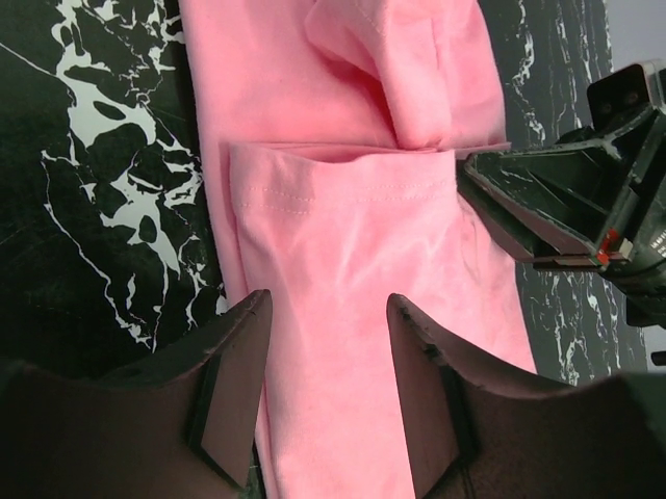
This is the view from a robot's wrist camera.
Between pixel (503, 182) and pixel (419, 402), what's closest to the camera?
=> Pixel (419, 402)
Work out how far pixel (366, 165) is from the camera's viewpoint. (in metres)
=> About 0.181 m
Not the pixel distance, the real one: how far is pixel (503, 182) from pixel (565, 116) in metres?
=> About 0.263 m
how far pixel (366, 165) from pixel (339, 192)
(in metres)
=> About 0.019 m
